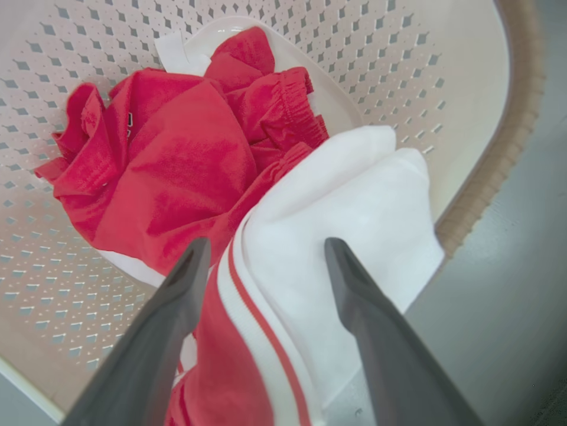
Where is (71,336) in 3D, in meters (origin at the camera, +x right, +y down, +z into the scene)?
(-0.142, 0.083, 0.187)

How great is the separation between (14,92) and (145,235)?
0.369 ft

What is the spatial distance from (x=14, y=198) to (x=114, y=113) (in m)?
0.097

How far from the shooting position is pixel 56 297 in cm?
20.1

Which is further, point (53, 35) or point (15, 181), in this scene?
point (15, 181)

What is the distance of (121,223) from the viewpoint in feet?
0.581

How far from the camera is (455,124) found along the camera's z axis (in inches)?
5.23

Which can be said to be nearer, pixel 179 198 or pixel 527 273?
pixel 179 198

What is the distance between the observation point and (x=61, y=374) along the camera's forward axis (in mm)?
162

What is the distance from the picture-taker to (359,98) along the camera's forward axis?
202mm

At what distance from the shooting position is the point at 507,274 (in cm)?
29.5

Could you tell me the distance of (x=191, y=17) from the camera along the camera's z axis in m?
0.209

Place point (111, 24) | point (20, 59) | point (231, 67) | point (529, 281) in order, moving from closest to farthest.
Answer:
point (20, 59), point (111, 24), point (231, 67), point (529, 281)

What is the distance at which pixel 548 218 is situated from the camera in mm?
301

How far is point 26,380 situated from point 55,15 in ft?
0.653

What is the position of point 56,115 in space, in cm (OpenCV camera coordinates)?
(-15.6, -6.7, 18.8)

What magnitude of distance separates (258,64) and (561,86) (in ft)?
1.118
